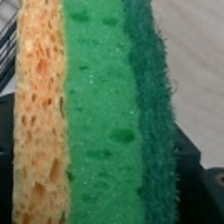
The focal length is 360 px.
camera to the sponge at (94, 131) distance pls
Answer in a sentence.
The sponge at (94, 131) has a depth from the camera of 0.068 m.
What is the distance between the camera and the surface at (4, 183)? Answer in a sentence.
The surface at (4, 183) sits 0.078 m from the camera.
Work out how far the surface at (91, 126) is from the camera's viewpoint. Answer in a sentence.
The surface at (91, 126) is at a depth of 0.068 m.
